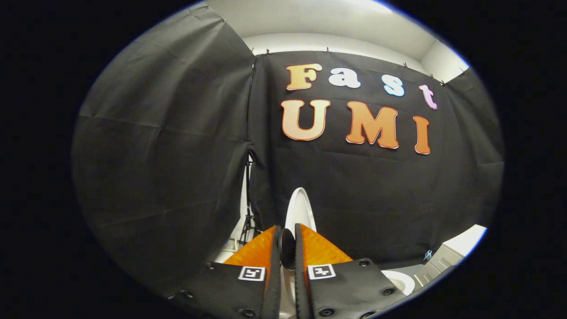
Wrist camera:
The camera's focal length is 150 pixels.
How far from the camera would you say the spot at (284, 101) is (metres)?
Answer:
About 1.076 m
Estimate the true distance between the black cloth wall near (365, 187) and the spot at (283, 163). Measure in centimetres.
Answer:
About 62.0 cm
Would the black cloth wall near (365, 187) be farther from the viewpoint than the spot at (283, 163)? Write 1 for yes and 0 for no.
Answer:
0
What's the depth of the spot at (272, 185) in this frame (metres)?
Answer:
About 1.182 m
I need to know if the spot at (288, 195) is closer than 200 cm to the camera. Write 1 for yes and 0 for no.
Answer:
1
